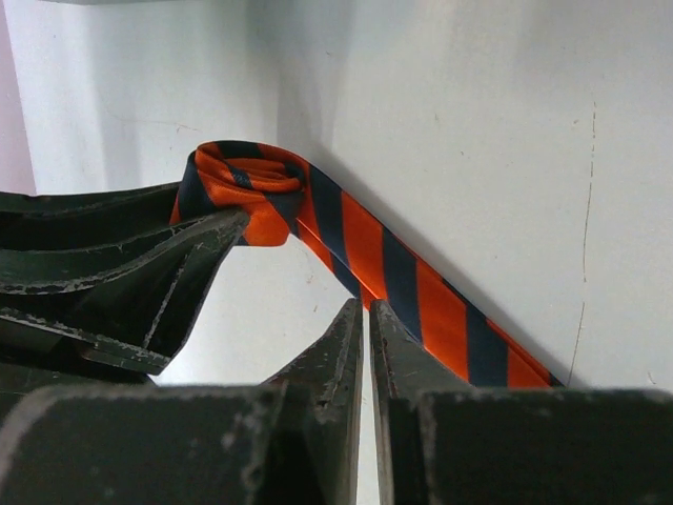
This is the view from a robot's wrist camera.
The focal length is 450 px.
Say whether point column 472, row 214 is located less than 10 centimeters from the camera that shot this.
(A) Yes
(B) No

(B)

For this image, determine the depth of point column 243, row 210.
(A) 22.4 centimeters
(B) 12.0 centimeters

(A)

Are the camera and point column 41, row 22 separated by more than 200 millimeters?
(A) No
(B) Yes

(B)

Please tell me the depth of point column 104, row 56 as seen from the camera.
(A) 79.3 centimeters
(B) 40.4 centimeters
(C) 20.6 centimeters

(B)

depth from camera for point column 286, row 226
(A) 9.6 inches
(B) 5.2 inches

(A)

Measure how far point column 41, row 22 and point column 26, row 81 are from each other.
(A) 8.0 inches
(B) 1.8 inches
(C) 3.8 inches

(C)

